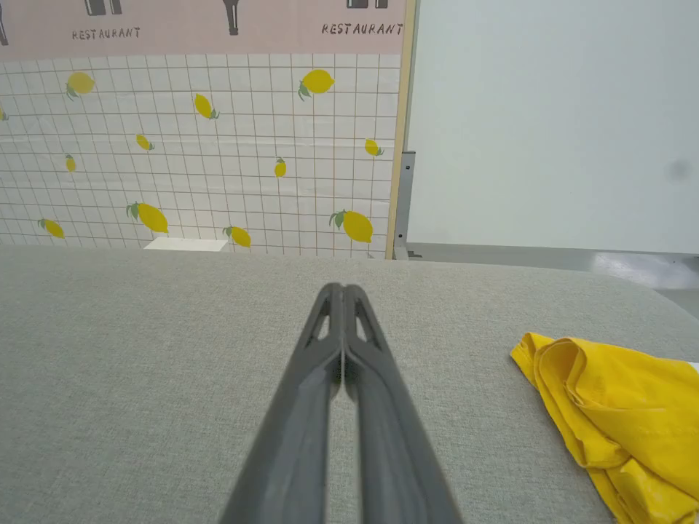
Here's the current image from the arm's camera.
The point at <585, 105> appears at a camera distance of 98.3 centimeters.
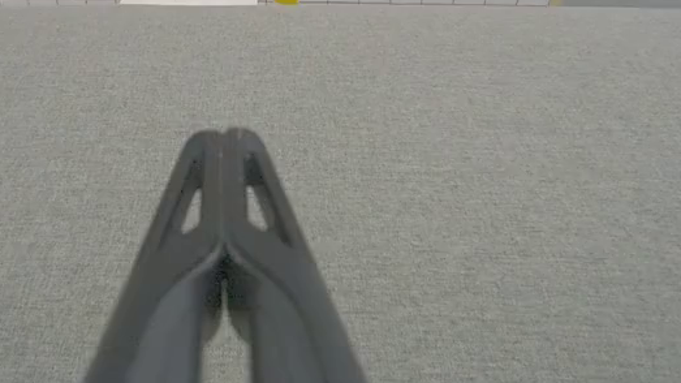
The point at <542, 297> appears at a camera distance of 27.9 centimeters.
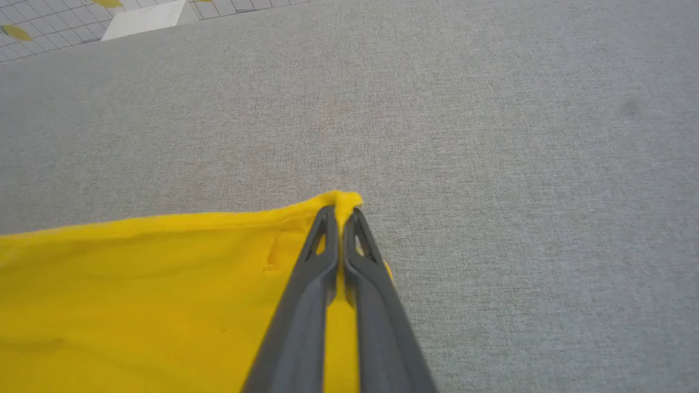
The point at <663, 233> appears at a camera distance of 17.7 centimeters.
